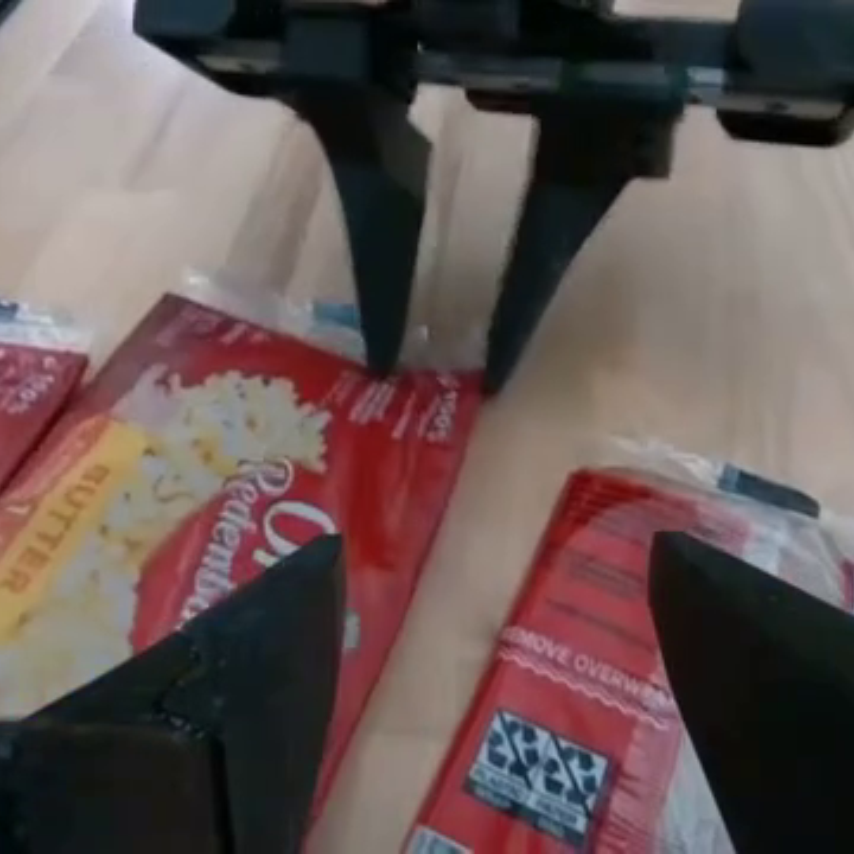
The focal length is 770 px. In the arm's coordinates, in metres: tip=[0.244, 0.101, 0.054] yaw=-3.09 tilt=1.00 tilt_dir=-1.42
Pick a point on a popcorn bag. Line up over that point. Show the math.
Popcorn bag: pixel (572, 769)
Going straight down, the gripper lands at: (513, 677)
Gap right in the picture ≈ 0.009 m
Gap up in the picture ≈ -0.017 m
Picture right, in the arm's axes = (cos(yaw), sin(yaw)) = (cos(-3.09), sin(-3.09)) = (-0.999, -0.052)
Picture up, in the arm's axes = (-sin(yaw), cos(yaw)) = (0.052, -0.999)
Move = gap right · picture right + gap up · picture up = 0.009 · (-0.999, -0.052) + (-0.017) · (0.052, -0.999) = (-0.010, 0.017) m
Goal = tip + move = (0.244, 0.101) + (-0.010, 0.017) = (0.234, 0.118) m
Distance to move = √((-0.010)² + 0.017²) = 0.01972 m
Lined up before moving (within 0.02 m)? 0.01972 < 0.02, so yes
